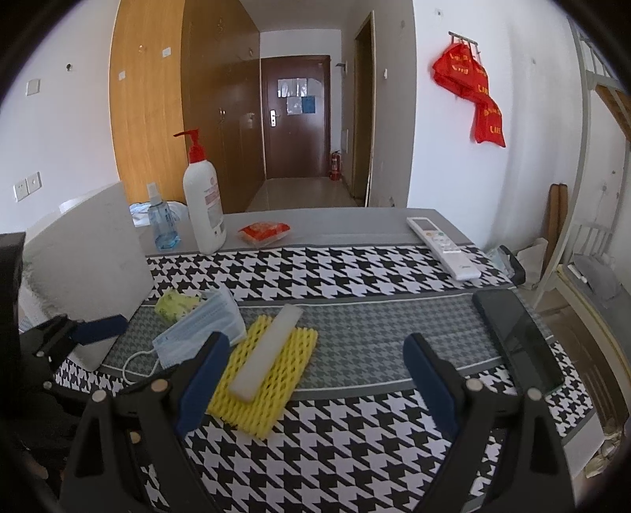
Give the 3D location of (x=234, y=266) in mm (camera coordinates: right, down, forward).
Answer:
(-118, -3, 335)

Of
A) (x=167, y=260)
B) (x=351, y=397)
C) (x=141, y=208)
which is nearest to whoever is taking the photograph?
(x=351, y=397)

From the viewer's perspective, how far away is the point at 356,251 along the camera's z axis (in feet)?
1.185

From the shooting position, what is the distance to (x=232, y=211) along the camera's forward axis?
2.074m

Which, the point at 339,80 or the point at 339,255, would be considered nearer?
the point at 339,255

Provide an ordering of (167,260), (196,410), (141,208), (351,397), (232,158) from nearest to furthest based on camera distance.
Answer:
(196,410)
(351,397)
(167,260)
(141,208)
(232,158)

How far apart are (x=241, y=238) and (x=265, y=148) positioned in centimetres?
353.1

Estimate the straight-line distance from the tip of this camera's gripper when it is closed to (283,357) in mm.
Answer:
82

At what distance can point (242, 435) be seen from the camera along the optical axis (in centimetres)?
14.7

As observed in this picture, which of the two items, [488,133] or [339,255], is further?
[488,133]

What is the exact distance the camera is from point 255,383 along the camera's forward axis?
0.169m

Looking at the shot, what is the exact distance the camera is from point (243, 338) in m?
0.205

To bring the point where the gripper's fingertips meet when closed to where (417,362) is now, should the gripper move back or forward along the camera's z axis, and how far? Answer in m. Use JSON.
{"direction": "back", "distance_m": 0.039}

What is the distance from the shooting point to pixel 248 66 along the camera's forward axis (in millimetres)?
2071

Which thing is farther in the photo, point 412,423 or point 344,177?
point 344,177

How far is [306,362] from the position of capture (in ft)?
0.637

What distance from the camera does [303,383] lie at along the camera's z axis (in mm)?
188

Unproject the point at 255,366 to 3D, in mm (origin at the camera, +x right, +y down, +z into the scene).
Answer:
(-49, 80, 181)

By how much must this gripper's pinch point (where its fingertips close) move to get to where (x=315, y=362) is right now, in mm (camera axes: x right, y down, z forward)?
(-1, 47, 78)

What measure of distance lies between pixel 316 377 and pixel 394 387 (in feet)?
0.225

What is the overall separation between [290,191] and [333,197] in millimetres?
621

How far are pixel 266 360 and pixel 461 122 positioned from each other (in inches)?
56.93

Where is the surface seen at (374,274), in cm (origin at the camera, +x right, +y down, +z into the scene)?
(7.7, 0.8, 31.4)

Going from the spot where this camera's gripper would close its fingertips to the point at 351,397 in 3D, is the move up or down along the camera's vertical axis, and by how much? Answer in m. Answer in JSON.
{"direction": "down", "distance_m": 0.068}

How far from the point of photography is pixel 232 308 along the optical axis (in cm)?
20.4

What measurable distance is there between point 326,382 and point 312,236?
26.2 cm

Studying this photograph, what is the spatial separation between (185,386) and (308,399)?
0.431ft
